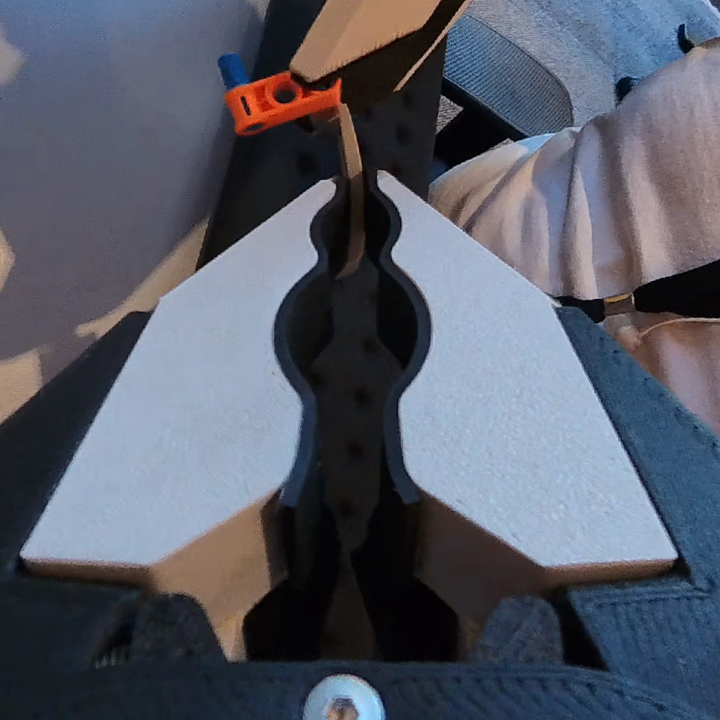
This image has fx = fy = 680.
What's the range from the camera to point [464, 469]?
It's about 0.076m away.
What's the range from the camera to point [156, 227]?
It's about 0.255m away.
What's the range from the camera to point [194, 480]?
It's about 0.076m away.
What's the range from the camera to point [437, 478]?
It's about 0.075m away.
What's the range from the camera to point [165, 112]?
It's about 0.261m away.
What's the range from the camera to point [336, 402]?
It's about 0.273m away.
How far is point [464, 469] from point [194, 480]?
Around 0.029m.
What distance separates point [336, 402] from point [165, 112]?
roughly 0.134m
